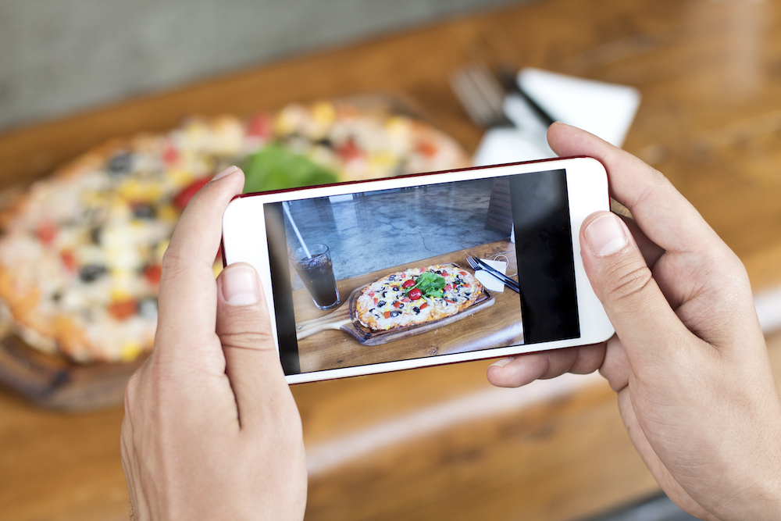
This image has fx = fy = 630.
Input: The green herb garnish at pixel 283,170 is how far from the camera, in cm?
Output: 47 cm.
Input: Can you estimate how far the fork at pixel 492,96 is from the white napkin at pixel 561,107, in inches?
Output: 2 in.
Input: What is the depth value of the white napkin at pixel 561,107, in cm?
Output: 53 cm.
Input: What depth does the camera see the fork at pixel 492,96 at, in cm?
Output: 54 cm.
